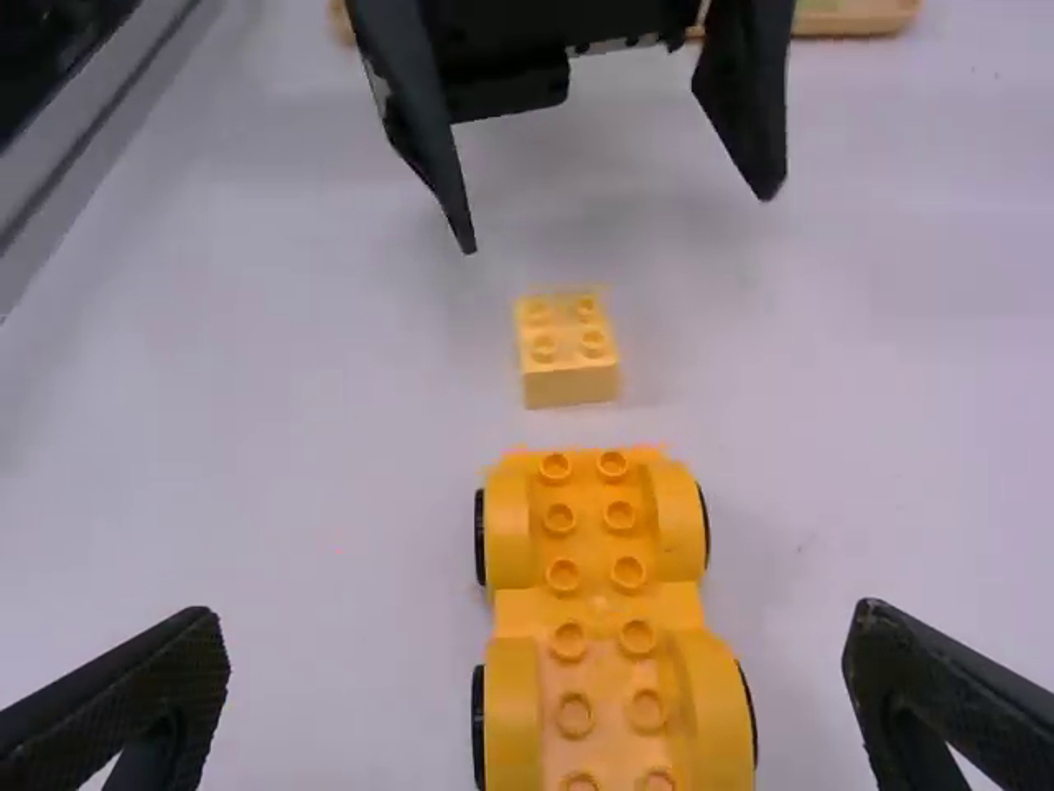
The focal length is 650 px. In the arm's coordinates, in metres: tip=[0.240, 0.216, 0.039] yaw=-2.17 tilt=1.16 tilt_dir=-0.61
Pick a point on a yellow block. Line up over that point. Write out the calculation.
Yellow block: pixel (568, 353)
Going straight down, the gripper lands at: (532, 729)
Error right in the image ≈ 0.012 m
Error up in the image ≈ 0.116 m
Image right, in the arm's axes = (cos(yaw), sin(yaw)) = (cos(-2.17), sin(-2.17)) = (-0.564, -0.826)
Image up, in the arm's axes = (-sin(yaw), cos(yaw)) = (0.826, -0.564)
Move = error right × image right + error up × image up = 0.012 × (-0.564, -0.826) + 0.116 × (0.826, -0.564) = (0.089, -0.075) m
Goal = tip + move = (0.240, 0.216) + (0.089, -0.075) = (0.329, 0.141) m
Distance to move = √(0.089² + (-0.075)²) = 0.116 m
Lined up before moving (within 0.02 m)? 0.116 ≥ 0.02, so no
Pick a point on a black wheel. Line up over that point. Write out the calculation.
Black wheel: pixel (478, 674)
Going straight down, the gripper lands at: (532, 729)
Error right in the image ≈ -0.012 m
Error up in the image ≈ 0.012 m
Image right, in the arm's axes = (cos(yaw), sin(yaw)) = (cos(-2.17), sin(-2.17)) = (-0.564, -0.826)
Image up, in the arm's axes = (-sin(yaw), cos(yaw)) = (0.826, -0.564)
Move = error right × image right + error up × image up = -0.012 × (-0.564, -0.826) + 0.012 × (0.826, -0.564) = (0.017, 0.003) m
Goal = tip + move = (0.240, 0.216) + (0.017, 0.003) = (0.257, 0.219) m
Distance to move = √(0.017² + 0.003²) = 0.017 m
Lined up before moving (within 0.02 m)? 0.017 < 0.02, so yes
